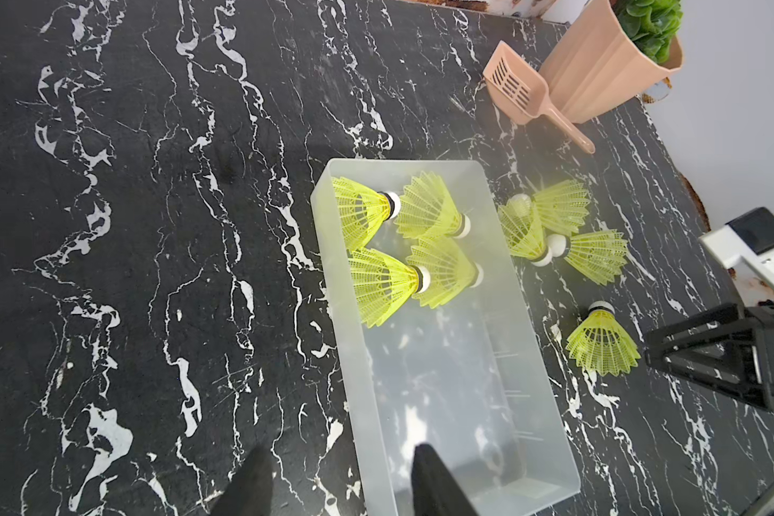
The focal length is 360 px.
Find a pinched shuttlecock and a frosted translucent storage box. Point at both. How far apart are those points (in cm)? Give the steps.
Pinched shuttlecock: pixel (599, 343), depth ≈ 40.9 cm
Frosted translucent storage box: pixel (443, 374), depth ≈ 34.1 cm
Gap across the image ≈ 19.8 cm
Depth gap = 40.9 - 34.1 = 6.8 cm
Total distance = √(gap across the image² + depth gap²) = √(19.8² + 6.8²) = 20.9 cm
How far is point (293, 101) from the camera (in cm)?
37.5
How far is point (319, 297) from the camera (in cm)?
32.2
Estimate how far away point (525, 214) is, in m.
0.393
